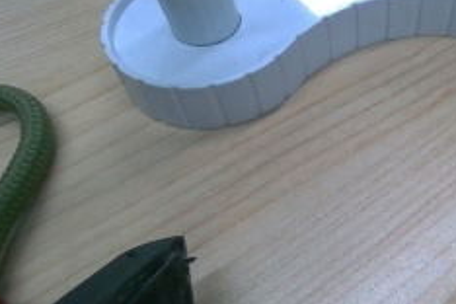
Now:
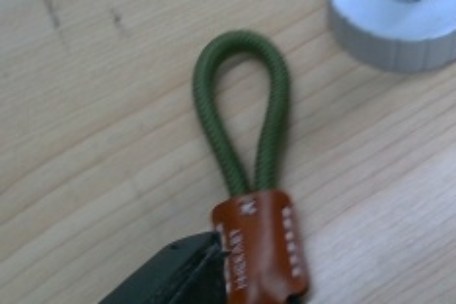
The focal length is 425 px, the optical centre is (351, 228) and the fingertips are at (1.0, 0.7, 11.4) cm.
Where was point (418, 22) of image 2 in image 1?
[209, 68]
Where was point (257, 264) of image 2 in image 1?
out of view
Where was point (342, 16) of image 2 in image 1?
[113, 63]
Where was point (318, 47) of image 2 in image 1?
[105, 104]
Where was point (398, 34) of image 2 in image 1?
[180, 80]
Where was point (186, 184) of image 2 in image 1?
out of view
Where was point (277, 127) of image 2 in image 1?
[12, 201]
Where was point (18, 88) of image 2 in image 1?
out of view
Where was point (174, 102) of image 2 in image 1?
out of view
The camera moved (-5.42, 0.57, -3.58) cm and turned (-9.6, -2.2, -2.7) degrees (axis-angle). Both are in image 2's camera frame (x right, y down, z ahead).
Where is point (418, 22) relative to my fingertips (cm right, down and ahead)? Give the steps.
Match in image 1: (209, 68)
Lens distortion: small
With the camera's turn undone = (209, 68) rotated by (9.6, 2.2, 2.7) degrees = (226, -24)
Shift in x = 226 - 418 = -192 px
Pixels from centre = 226 - 351 = -125 px
Depth = (focal length · move right - pixels from centre · move ahead) / shift = (425 · (-5.42) - (-125) · (-3.58)) / (-192) = (-2303.5 - 447.5) / (-192) = -2751 / (-192) = 14.3 cm
Right of the camera = (x - centre x) · depth / focal length = (418 - 351) · 14.3 / 425 = 2.3 cm
Down from the camera = (y - centre y) · depth / focal length = (22 - 228) · 14.3 / 425 = -6.9 cm
From the fingertips = (right, down, depth) - fingertips = (2.3, -6.9, 14.3) - (1.0, 0.7, 11.4) = (1.3, -7.6, 2.9) cm
Between the fingers? no
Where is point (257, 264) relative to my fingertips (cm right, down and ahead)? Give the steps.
Match in image 1: out of view, so can't triangulate
Depth by eye ≈ 11.9 cm
Right of the camera = (x - centre x) · depth / focal length = (257 - 351) · 11.9 / 425 = -2.6 cm
Down from the camera = (y - centre y) · depth / focal length = (264 - 228) · 11.9 / 425 = 1.0 cm
From the fingertips = (right, down, depth) - fingertips = (-2.6, 1.0, 11.9) - (1.0, 0.7, 11.4) = (-3.6, 0.3, 0.5) cm
Between the fingers? maybe
